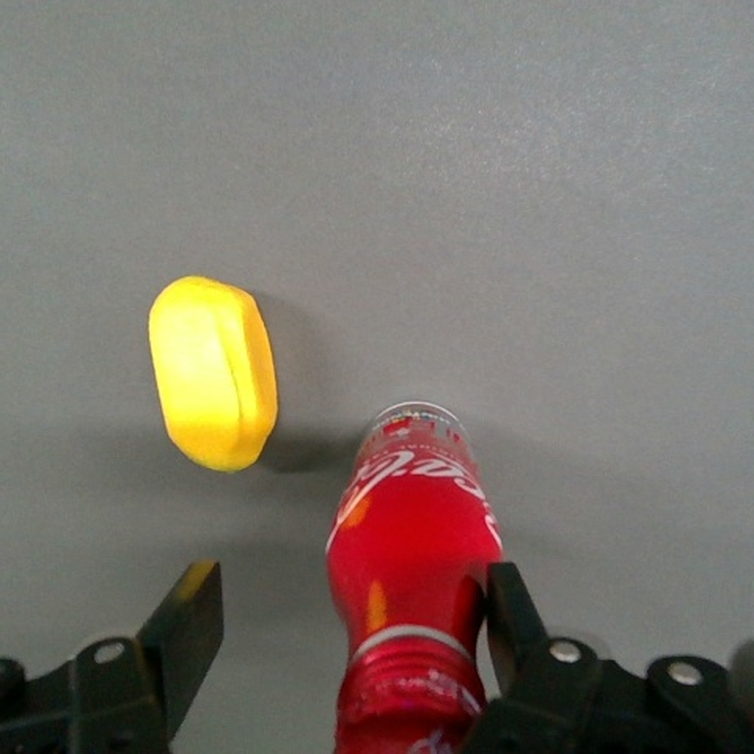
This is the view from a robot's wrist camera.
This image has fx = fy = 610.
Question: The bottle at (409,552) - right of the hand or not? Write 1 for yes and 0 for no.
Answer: 1

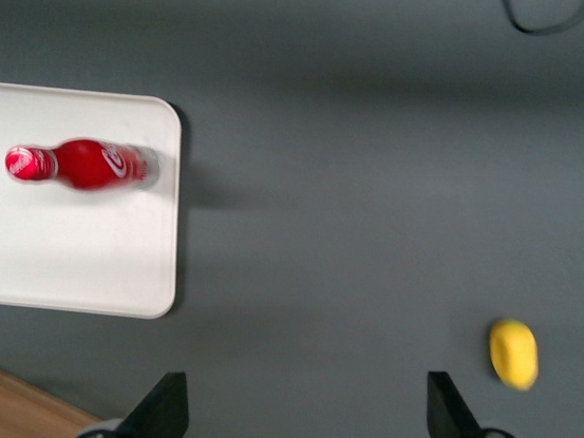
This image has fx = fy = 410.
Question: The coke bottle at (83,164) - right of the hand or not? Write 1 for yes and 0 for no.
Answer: 0

